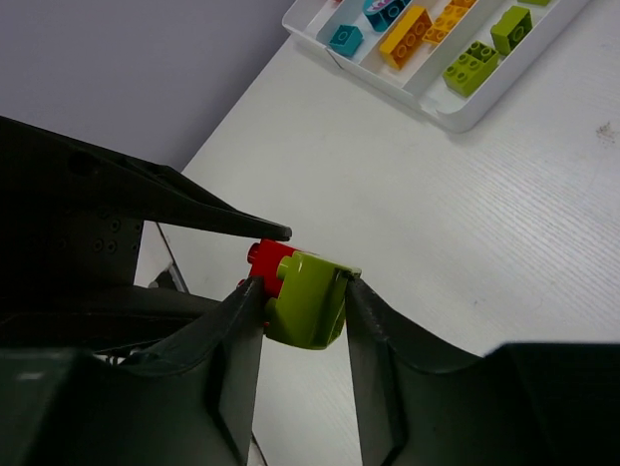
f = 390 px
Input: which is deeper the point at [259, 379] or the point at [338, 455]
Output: The point at [259, 379].
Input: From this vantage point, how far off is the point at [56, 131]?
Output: About 579 mm.
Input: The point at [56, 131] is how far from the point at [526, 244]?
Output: About 637 mm.
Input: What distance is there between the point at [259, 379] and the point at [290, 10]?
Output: About 514 mm.
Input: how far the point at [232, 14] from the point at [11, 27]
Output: About 294 mm.
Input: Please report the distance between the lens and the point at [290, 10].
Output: About 577 mm.
